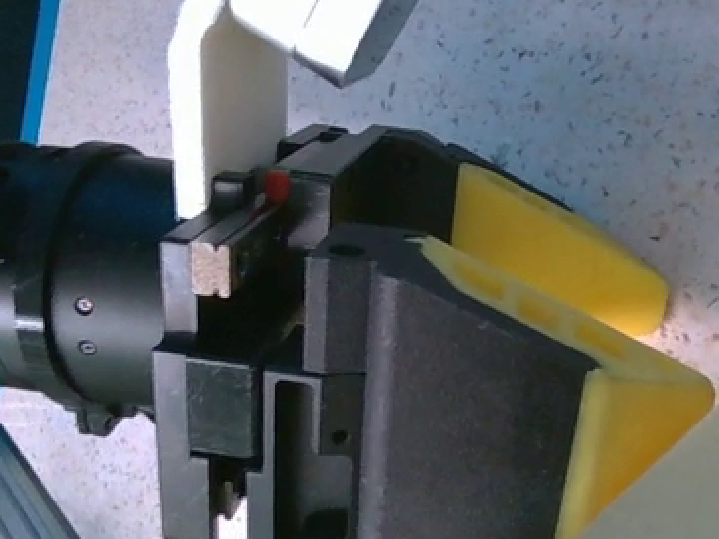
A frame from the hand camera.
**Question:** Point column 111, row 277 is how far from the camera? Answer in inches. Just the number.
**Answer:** 6.2

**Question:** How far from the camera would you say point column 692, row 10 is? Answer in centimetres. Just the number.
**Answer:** 20.0

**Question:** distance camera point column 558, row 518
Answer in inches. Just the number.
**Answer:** 4.8

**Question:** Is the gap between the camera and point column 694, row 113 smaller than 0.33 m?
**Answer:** yep

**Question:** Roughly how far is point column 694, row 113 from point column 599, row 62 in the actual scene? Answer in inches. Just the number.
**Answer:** 1.4

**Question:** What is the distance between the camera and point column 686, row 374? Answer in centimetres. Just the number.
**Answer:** 12.9

